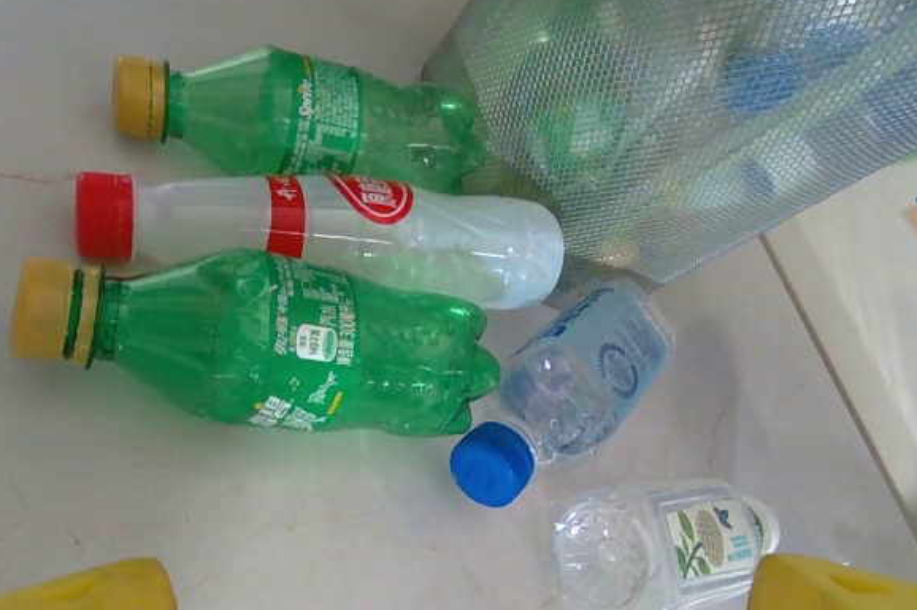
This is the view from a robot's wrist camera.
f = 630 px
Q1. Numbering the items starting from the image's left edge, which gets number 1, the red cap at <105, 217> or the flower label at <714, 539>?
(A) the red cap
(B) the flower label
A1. A

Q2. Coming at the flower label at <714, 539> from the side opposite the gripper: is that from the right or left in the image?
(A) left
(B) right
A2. B

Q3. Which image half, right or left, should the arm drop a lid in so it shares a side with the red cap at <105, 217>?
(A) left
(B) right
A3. A

